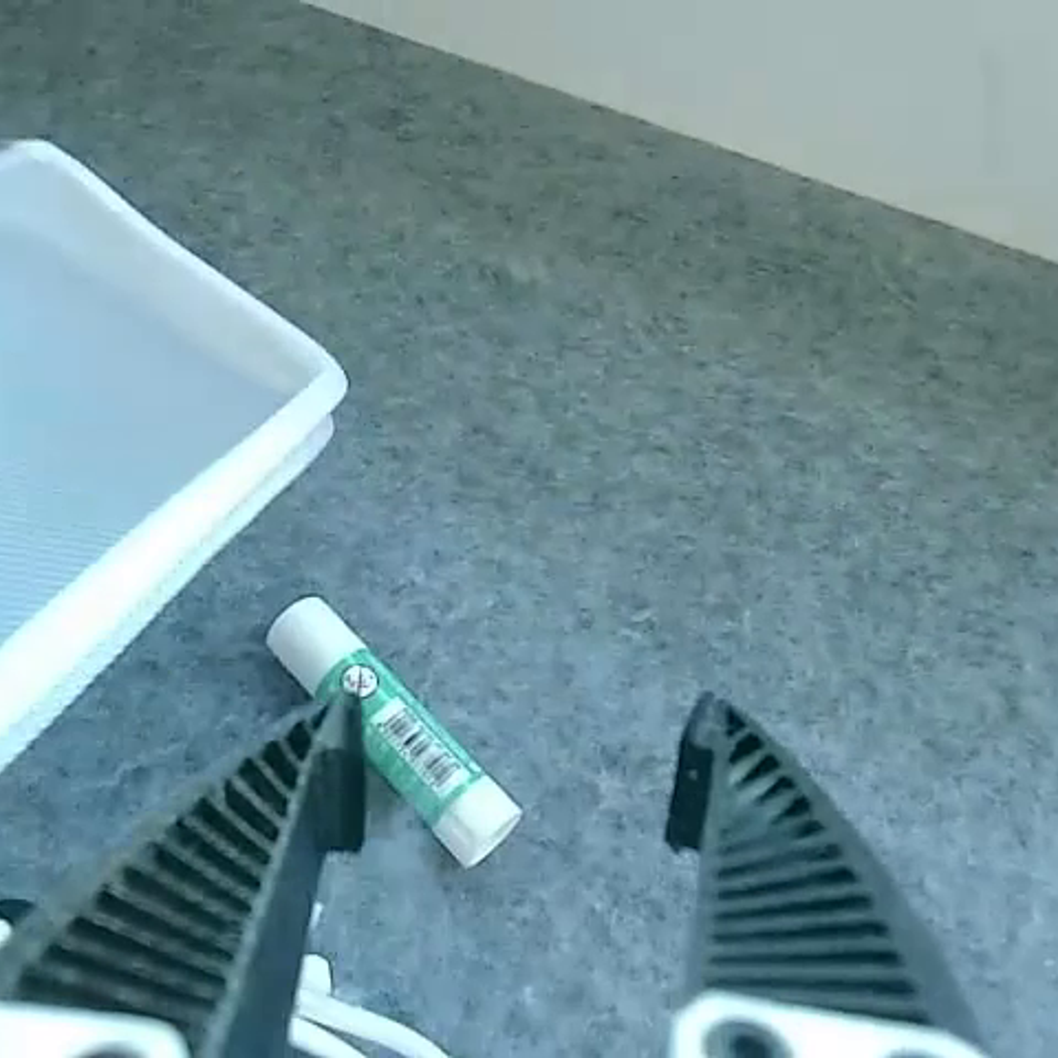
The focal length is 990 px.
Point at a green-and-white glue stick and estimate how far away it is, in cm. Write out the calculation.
Position in the image: (395, 748)
Edge pixels: (281, 616), (499, 844)
Size in the image = sqrt((499 - 281)^2 + (844 - 616)^2) = 315 px
Actual size ≈ 8.3 cm
Depth = focal length * actual size / size in the image = 990 * 8.3 / 315 = 26.1 cm
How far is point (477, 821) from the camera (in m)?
0.240
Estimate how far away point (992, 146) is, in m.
0.402
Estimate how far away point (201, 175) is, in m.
0.402
